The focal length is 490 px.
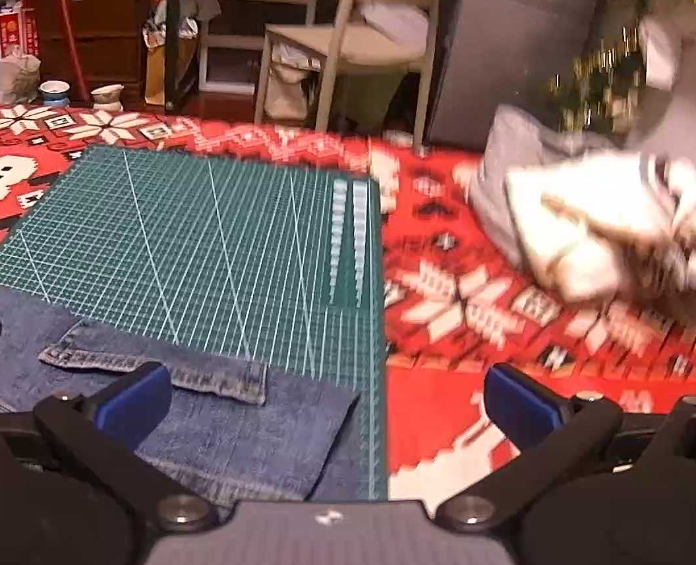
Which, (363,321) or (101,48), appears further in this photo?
(101,48)

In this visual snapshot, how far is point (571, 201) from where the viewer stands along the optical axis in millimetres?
365

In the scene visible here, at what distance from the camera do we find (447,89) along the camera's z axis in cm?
158.0

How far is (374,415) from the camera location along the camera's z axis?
0.876ft

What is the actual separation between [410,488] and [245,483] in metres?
0.09

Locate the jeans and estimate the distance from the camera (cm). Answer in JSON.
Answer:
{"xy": [229, 427], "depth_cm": 21.3}

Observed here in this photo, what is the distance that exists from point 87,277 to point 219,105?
1.62 meters

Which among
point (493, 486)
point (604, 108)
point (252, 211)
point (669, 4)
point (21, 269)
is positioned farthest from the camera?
point (604, 108)

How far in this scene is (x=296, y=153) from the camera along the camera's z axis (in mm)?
499

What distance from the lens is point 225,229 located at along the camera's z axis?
37.4cm

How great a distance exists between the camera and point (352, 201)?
434mm

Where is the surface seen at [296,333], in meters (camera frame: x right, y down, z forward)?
(-0.032, 0.032, 0.305)

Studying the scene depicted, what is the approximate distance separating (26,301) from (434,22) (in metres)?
1.17

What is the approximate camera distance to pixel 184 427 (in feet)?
0.68

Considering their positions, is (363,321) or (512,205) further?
(512,205)

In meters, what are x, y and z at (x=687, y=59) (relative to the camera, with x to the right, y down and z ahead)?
(0.977, -0.607, 1.032)

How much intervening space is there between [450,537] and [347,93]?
163.0 centimetres

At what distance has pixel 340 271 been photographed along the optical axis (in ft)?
1.17
